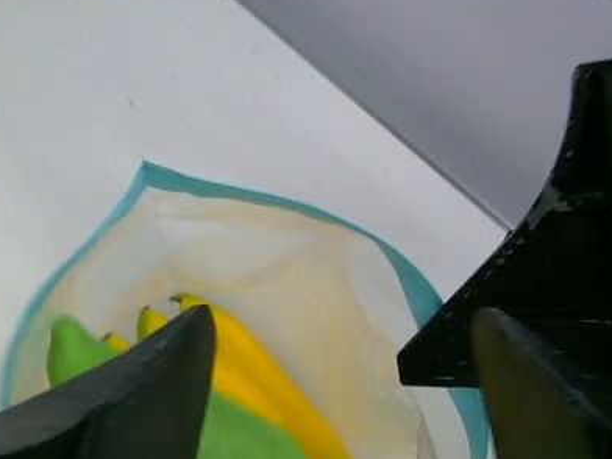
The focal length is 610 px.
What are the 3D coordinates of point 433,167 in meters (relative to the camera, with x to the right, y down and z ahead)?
(0.146, -0.070, 0.689)

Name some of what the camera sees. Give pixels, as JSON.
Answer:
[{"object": "banana", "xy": [269, 391]}]

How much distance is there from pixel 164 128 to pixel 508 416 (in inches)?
20.23

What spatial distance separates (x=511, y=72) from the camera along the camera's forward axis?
0.643 meters

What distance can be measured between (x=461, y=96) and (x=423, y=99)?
50 mm

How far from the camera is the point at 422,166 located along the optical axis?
67.0 cm

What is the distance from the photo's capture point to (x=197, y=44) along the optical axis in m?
0.671

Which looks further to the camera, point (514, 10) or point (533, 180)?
point (533, 180)

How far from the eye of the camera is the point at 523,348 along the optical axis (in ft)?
0.361

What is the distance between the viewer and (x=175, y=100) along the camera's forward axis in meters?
0.610

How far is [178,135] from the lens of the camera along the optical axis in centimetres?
58.5

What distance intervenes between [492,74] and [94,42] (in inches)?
16.29

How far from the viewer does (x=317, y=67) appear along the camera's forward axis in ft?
2.416

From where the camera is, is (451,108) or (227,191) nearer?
(227,191)

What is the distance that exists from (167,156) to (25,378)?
23.2 cm

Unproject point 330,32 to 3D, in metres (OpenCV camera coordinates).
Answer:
(0.031, -0.247, 0.768)

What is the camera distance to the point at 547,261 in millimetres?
186

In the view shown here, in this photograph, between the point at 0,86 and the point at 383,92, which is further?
the point at 383,92
